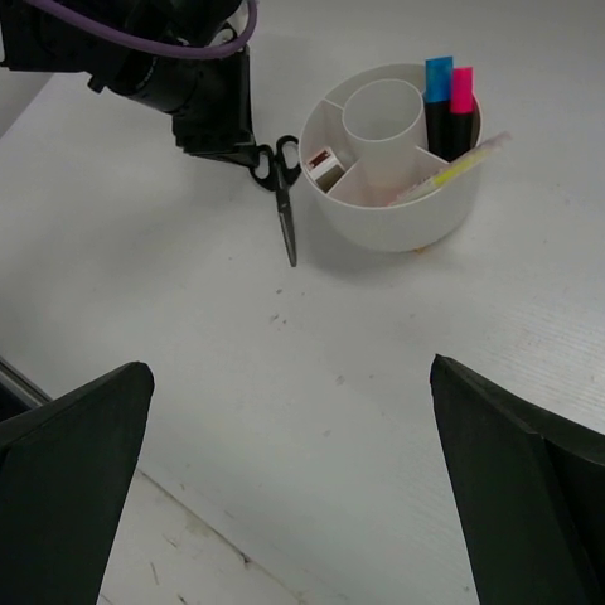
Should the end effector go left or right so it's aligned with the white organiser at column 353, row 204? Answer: right
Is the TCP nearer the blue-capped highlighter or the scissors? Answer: the blue-capped highlighter
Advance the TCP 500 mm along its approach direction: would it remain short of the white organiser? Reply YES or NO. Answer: NO
